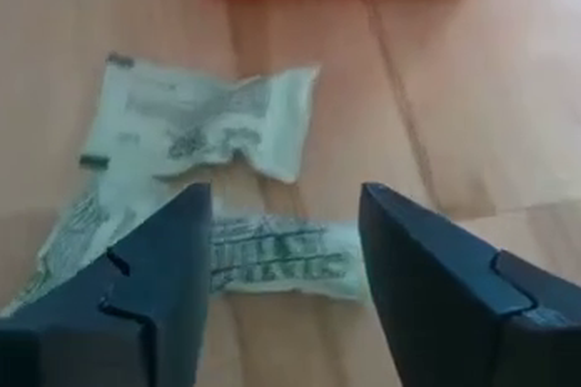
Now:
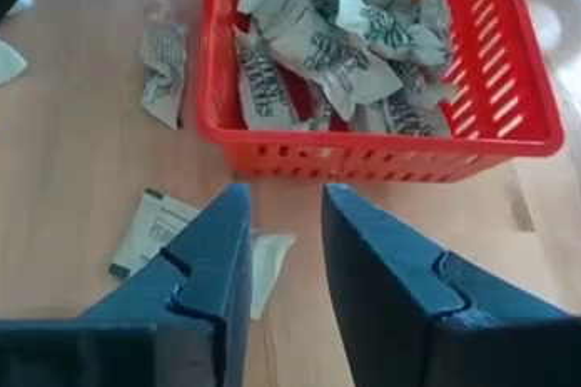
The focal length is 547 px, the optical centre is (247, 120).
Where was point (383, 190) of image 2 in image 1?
[433, 17]
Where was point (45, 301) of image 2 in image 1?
out of view
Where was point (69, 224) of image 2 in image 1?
[18, 111]
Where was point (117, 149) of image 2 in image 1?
[71, 11]
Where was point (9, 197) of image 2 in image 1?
out of view
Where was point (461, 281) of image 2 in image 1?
on the gripper
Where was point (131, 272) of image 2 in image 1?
[104, 159]
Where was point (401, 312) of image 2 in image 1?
on the gripper
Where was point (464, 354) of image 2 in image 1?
on the gripper
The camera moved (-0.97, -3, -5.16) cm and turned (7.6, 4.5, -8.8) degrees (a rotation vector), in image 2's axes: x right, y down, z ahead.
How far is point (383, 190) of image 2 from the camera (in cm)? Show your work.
In image 1: (433, 17)
Lens distortion: small
Without the rotation = (433, 17) rotated by (-7.6, -4.5, 8.8) degrees = (392, 117)
Parallax in y = 117 − 190 = -73 px
Pixels from centre = 117 − 120 = -3 px
Depth = (focal length × move down − pixels from centre × move ahead) / parallax = (547 × (-3) − (-3) × (-5.16)) / (-73) = (-1641 − 15.48) / (-73) = -1656.48 / (-73) = 22.7 cm
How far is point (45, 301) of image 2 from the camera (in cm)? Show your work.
In image 1: out of view, so can't triangulate
Estimated depth ≈ 17.6 cm
